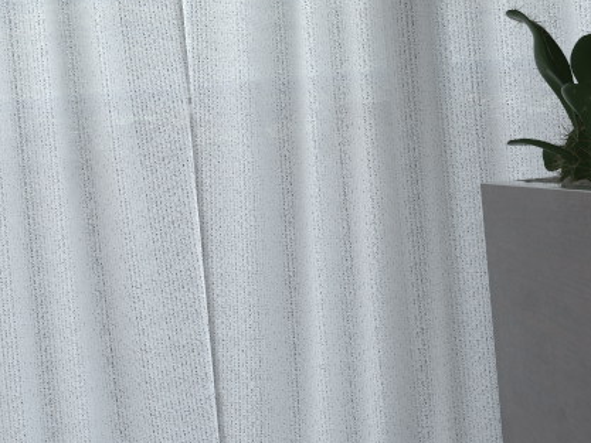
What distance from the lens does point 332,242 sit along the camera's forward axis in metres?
2.29

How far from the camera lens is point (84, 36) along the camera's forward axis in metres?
2.23

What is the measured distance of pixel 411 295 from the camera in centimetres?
227

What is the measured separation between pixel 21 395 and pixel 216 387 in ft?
1.18

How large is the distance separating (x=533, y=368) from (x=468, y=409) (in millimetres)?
973

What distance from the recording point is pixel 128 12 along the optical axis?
223 centimetres

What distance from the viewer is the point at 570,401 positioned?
4.07 feet

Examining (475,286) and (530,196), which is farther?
(475,286)

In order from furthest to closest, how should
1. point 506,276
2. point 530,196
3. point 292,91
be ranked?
point 292,91 → point 506,276 → point 530,196

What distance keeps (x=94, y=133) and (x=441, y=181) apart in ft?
2.09

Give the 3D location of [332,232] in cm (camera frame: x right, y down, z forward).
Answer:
(7, 2, 229)

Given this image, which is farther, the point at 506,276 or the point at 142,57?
the point at 142,57

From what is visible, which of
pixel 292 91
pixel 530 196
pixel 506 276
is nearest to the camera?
pixel 530 196

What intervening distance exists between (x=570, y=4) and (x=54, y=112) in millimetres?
965

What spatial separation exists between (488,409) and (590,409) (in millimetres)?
1145

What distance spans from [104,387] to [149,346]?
0.11 meters

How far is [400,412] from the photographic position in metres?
2.31

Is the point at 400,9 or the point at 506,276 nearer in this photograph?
the point at 506,276

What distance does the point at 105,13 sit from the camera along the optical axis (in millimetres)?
2254

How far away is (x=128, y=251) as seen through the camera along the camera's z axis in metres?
2.29

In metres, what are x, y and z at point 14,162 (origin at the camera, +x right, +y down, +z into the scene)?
(-0.51, -0.11, 2.24)

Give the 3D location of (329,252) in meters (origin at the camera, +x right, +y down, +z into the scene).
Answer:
(0.06, 0.06, 2.30)

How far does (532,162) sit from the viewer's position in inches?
91.2
